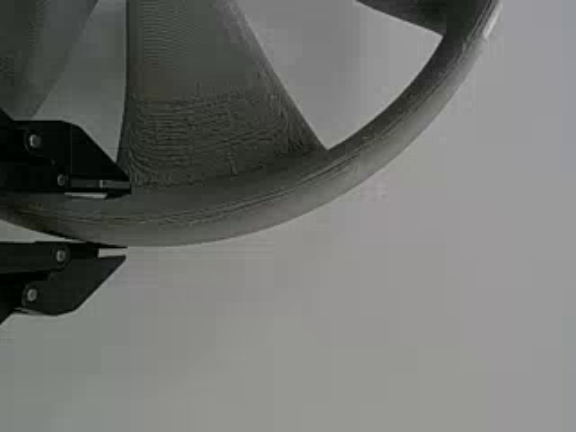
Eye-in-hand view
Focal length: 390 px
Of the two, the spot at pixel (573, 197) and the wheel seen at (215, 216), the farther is the spot at pixel (573, 197).
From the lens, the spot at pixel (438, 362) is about 8 inches away.
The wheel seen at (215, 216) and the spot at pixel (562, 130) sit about 9 inches from each other.
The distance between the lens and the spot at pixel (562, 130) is 9 inches.
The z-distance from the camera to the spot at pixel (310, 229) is 9 inches.
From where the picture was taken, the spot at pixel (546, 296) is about 8 inches away.
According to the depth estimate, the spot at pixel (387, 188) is 9 inches from the camera.
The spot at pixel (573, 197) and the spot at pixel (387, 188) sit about 4 inches from each other.
